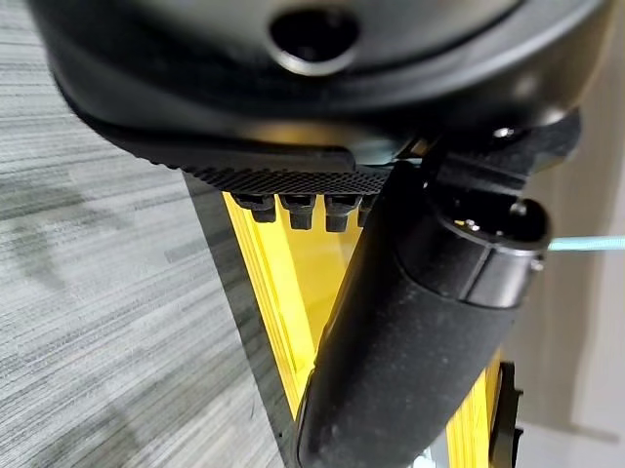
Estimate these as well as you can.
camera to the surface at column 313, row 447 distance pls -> 0.091 m
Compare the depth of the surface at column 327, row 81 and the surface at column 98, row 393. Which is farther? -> the surface at column 98, row 393
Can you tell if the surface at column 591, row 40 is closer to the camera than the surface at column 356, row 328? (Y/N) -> Y
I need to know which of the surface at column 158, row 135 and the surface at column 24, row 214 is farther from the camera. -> the surface at column 24, row 214
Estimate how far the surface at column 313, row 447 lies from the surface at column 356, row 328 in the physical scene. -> 0.046 m
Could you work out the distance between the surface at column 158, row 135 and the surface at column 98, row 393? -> 0.674 m
